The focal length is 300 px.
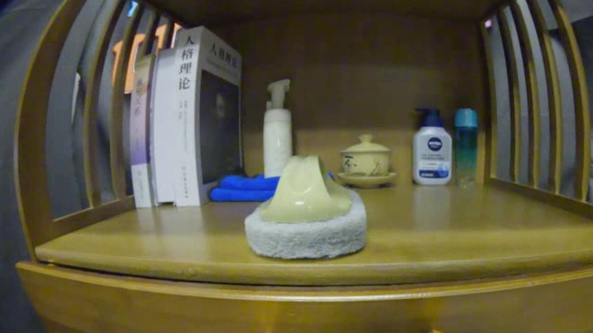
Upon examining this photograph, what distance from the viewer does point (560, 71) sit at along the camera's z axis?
0.224 meters

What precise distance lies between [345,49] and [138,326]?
506mm

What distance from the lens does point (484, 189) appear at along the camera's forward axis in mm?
362

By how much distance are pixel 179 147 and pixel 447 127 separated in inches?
15.70

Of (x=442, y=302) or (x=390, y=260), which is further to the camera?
(x=390, y=260)

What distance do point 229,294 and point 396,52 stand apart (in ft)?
1.584

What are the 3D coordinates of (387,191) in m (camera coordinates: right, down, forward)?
(0.118, 0.035, 0.370)

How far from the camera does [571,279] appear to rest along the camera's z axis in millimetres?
94

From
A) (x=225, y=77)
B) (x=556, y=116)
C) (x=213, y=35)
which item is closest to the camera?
(x=556, y=116)

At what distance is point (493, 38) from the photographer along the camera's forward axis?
36.9cm

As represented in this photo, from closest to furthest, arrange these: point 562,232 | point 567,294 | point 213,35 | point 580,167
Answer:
1. point 567,294
2. point 562,232
3. point 580,167
4. point 213,35

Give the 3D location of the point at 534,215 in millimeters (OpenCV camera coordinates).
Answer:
(215, 40, 202)

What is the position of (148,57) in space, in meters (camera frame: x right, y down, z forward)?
(-0.212, -0.184, 0.344)

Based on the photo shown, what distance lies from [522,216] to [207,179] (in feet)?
1.167

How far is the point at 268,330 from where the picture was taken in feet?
0.395

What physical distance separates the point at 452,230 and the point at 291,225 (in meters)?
0.113

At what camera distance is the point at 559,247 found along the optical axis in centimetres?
12.0

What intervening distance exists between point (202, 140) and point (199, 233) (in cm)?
18.1

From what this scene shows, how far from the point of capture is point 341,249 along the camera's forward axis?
0.484 ft

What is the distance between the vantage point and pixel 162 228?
0.769 feet

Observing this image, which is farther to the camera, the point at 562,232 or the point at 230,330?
the point at 562,232

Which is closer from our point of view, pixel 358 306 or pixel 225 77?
pixel 358 306

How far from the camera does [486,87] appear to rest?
1.324 ft
